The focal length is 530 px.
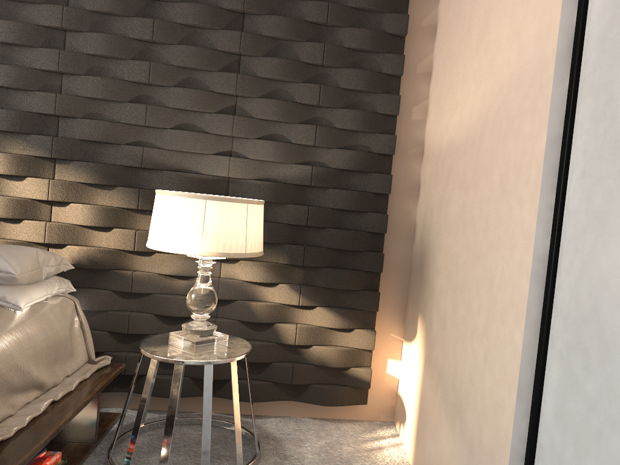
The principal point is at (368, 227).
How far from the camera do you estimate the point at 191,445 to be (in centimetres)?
234

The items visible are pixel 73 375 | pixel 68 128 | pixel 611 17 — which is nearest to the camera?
pixel 611 17

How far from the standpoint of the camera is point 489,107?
1774 millimetres

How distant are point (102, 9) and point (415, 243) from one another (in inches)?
72.7

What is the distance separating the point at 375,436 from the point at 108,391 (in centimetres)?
131

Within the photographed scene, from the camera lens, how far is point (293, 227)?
2.65m

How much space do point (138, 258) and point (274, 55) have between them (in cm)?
118

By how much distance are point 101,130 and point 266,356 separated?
4.35 ft

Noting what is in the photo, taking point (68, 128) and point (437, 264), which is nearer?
point (437, 264)

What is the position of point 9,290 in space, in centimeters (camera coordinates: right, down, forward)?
(-139, 25, 206)

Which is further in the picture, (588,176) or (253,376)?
(253,376)

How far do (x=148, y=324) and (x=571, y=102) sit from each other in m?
2.16

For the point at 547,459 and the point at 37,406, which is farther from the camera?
the point at 37,406

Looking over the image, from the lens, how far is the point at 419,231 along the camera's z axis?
2.67 m

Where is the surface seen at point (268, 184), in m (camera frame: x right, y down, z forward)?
(-0.49, -0.21, 2.59)

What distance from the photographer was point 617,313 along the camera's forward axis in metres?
1.04

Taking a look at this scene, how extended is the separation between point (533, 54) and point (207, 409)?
169 centimetres

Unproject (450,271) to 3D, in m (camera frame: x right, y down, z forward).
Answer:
(0.31, 0.17, 2.05)

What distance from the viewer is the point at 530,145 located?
1407 mm

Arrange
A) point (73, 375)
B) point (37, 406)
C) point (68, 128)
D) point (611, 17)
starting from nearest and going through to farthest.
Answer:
1. point (611, 17)
2. point (37, 406)
3. point (73, 375)
4. point (68, 128)

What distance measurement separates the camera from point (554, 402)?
1258 millimetres

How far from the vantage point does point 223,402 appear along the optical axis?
8.90 feet

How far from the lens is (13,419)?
1.80 metres
